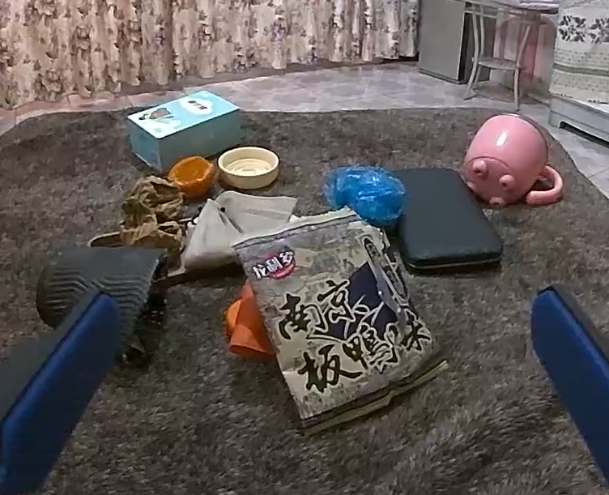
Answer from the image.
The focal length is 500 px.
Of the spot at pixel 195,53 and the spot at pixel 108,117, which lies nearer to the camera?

spot at pixel 108,117

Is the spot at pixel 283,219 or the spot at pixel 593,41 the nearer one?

spot at pixel 283,219

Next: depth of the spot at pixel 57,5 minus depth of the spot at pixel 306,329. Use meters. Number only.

1.70

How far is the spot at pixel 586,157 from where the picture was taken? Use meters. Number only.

1.85

